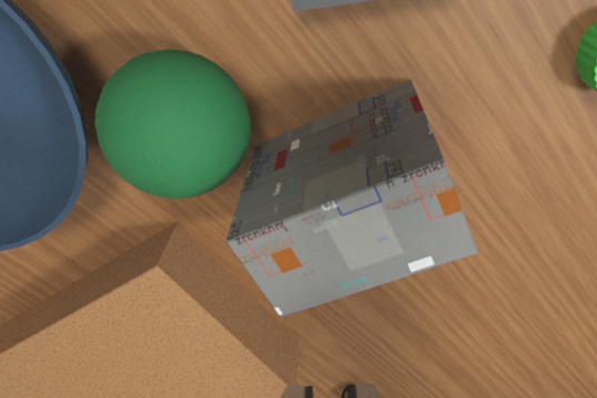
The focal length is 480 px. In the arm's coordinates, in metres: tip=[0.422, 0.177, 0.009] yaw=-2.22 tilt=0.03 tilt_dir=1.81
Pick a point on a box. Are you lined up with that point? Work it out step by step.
Box: at (348, 203)
Spot straight below the gripper: (331, 231)
Gap right in the image ≈ 0.007 m
Gap up in the image ≈ 0.013 m
Image right, in the arm's axes = (cos(yaw), sin(yaw)) = (cos(-2.22), sin(-2.22)) = (-0.605, -0.797)
Image up, in the arm's axes = (-sin(yaw), cos(yaw)) = (0.797, -0.605)
Move = gap right * image right + gap up * image up = 0.007 * (-0.605, -0.797) + 0.013 * (0.797, -0.605) = (0.006, -0.013) m
Target = tip + move = (0.422, 0.177) + (0.006, -0.013) = (0.428, 0.164) m
Distance to move = sqrt(0.006^2 + (-0.013)^2) = 0.014 m
Lined up (within 0.02 m)? 0.014 < 0.02, so yes
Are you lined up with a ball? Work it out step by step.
Ball: at (173, 124)
Spot straight below the gripper: (331, 231)
Gap right in the image ≈ -0.061 m
Gap up in the image ≈ 0.034 m
Image right, in the arm's axes = (cos(yaw), sin(yaw)) = (cos(-2.22), sin(-2.22)) = (-0.605, -0.797)
Image up, in the arm's axes = (-sin(yaw), cos(yaw)) = (0.797, -0.605)
Move = gap right * image right + gap up * image up = -0.061 * (-0.605, -0.797) + 0.034 * (0.797, -0.605) = (0.064, 0.028) m
Target = tip + move = (0.422, 0.177) + (0.064, 0.028) = (0.486, 0.205) m
Distance to move = sqrt(0.064^2 + 0.028^2) = 0.070 m
Lined up (within 0.02 m)? 0.070 >= 0.02, so no
